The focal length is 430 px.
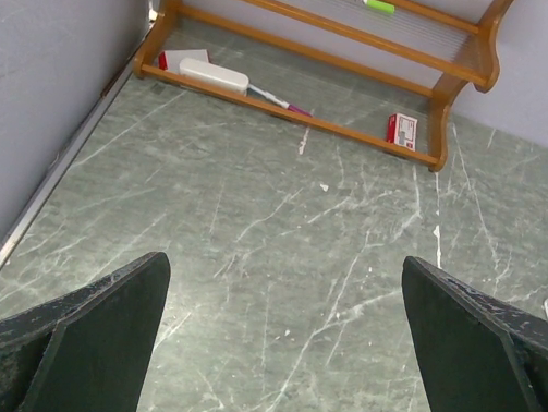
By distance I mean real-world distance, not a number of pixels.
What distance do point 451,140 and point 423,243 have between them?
0.243 meters

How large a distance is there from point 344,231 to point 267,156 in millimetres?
156

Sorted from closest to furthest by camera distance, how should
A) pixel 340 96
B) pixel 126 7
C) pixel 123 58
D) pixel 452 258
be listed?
pixel 452 258
pixel 126 7
pixel 123 58
pixel 340 96

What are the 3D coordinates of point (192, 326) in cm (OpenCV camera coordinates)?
(-8.8, 13.0, 46.1)

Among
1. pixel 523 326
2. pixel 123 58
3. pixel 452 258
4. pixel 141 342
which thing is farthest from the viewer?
pixel 123 58

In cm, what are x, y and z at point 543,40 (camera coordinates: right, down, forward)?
(42.3, -26.0, 65.4)

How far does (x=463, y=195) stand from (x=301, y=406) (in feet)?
1.389

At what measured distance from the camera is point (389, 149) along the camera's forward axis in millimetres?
665

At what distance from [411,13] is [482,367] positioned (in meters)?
0.674

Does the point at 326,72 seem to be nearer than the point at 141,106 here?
No

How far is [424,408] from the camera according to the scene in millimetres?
468

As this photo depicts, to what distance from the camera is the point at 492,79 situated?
1.892ft

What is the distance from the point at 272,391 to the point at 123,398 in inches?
14.19

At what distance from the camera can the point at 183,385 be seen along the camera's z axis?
427 millimetres

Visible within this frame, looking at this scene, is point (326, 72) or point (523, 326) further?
point (326, 72)

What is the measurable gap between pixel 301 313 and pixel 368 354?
0.300 ft

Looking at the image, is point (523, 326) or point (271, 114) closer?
point (523, 326)

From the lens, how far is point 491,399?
0.081 metres

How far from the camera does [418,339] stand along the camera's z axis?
5.05 inches

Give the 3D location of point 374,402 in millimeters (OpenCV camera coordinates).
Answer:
(110, 216, 459)

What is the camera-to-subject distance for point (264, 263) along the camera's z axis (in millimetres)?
523

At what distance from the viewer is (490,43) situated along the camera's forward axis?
0.611 m

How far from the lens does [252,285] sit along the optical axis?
504 millimetres
